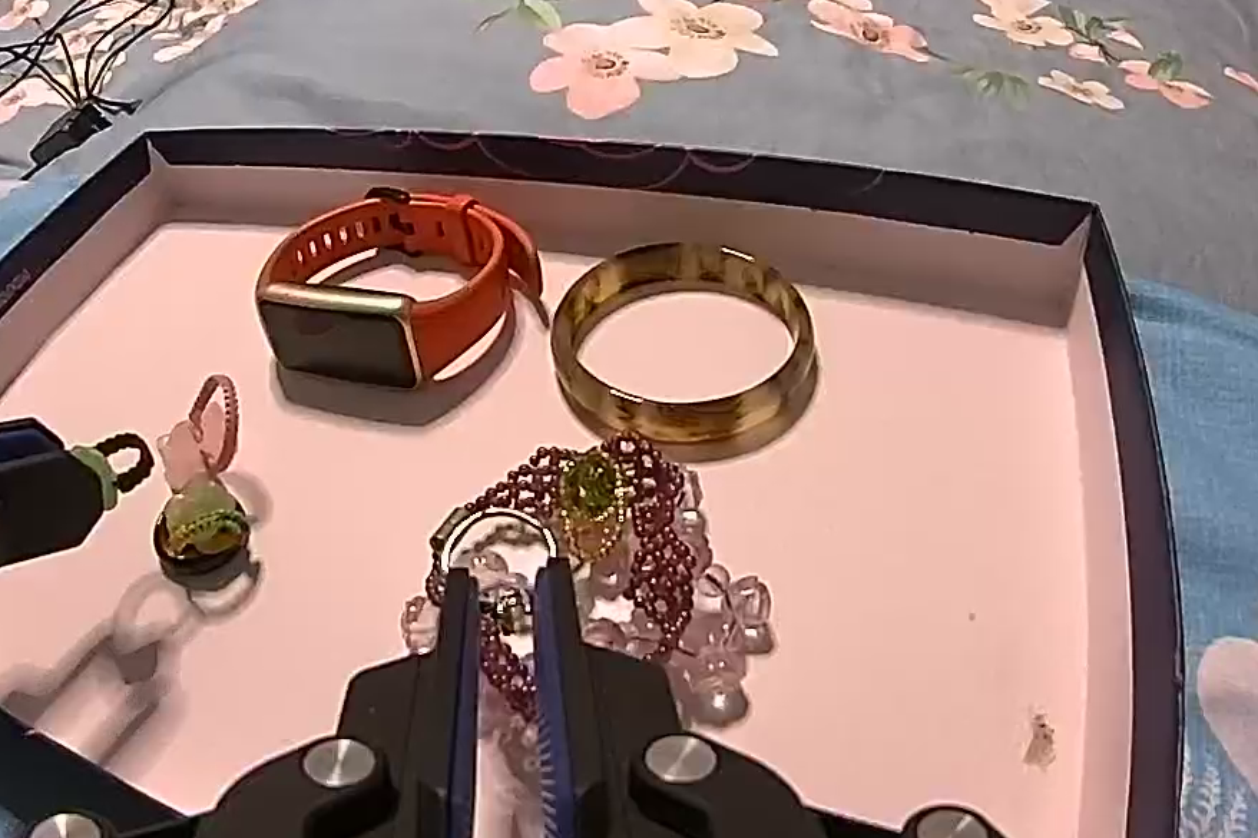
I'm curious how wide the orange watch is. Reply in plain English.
The breadth of the orange watch is about 6.8 centimeters.
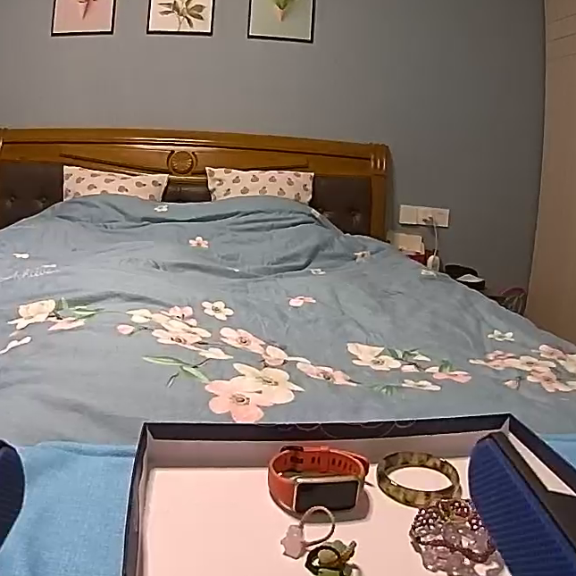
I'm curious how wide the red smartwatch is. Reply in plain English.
The breadth of the red smartwatch is about 6.1 centimeters.
